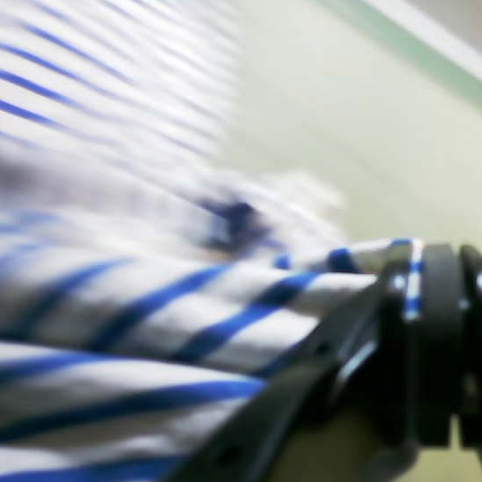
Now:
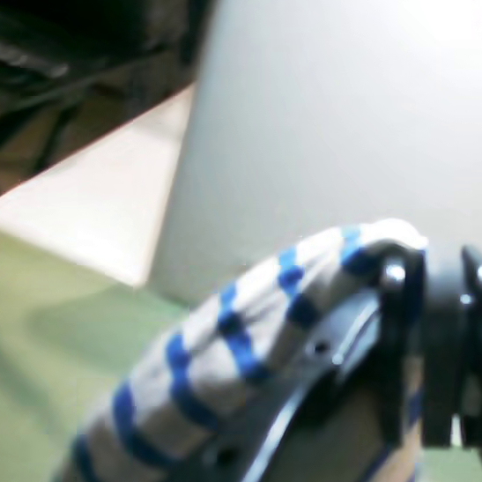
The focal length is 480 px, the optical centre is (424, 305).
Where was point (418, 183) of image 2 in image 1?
out of view
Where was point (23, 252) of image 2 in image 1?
out of view
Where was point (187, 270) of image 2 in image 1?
out of view
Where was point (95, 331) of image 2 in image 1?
out of view
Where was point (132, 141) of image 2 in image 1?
out of view
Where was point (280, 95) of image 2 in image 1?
out of view
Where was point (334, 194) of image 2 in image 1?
out of view
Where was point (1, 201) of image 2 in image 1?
out of view
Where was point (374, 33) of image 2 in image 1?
out of view
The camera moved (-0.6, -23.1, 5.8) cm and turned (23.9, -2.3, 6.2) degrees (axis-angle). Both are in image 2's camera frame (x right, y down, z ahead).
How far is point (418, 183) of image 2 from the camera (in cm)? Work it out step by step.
Same point in image 1: out of view, so can't triangulate
Estimated depth ≈ 50.0 cm
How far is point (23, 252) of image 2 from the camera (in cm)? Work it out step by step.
Same point in image 1: out of view, so can't triangulate
Estimated depth ≈ 55.1 cm
